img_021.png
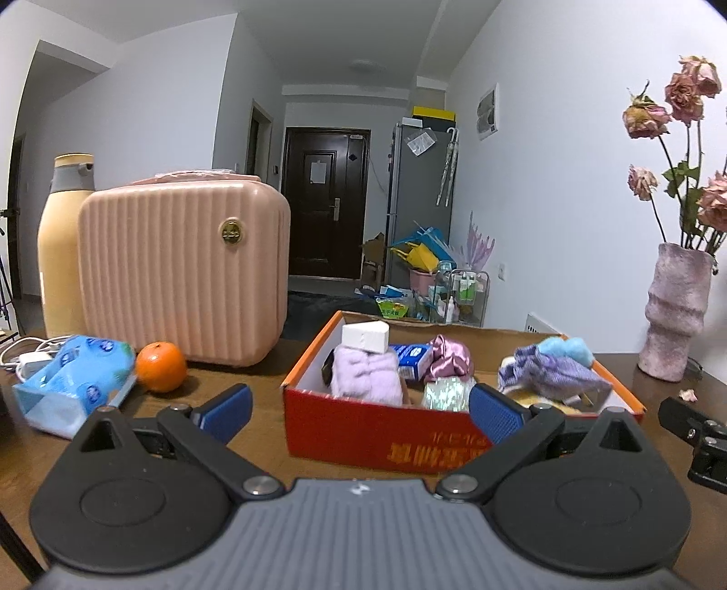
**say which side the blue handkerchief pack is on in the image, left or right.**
left

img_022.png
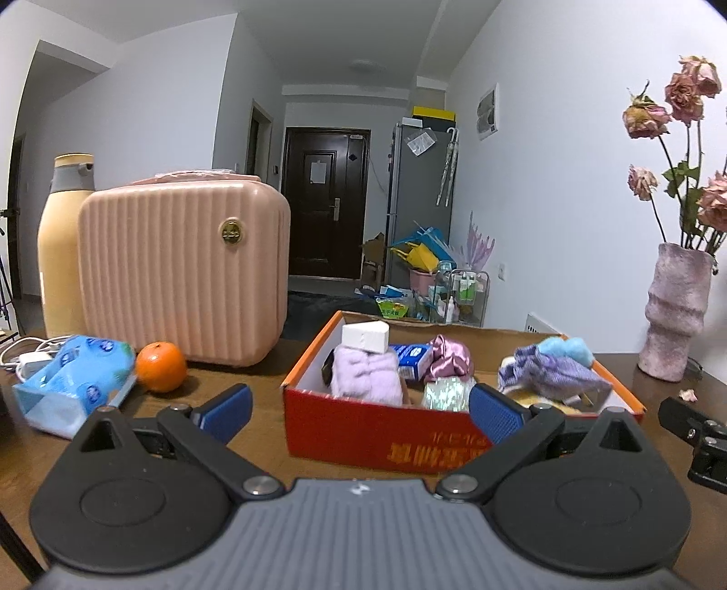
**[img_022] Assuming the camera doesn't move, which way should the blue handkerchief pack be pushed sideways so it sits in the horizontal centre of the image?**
right

